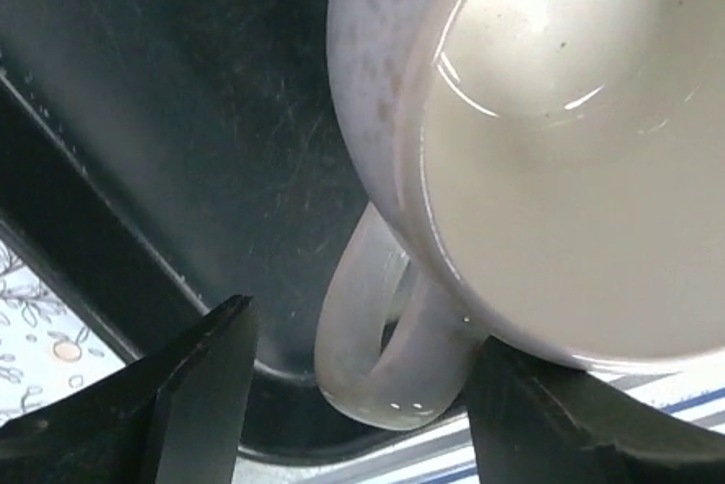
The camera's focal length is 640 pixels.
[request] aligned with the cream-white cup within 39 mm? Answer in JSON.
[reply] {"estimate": false}
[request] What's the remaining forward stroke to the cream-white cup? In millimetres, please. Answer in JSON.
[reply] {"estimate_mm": 48}
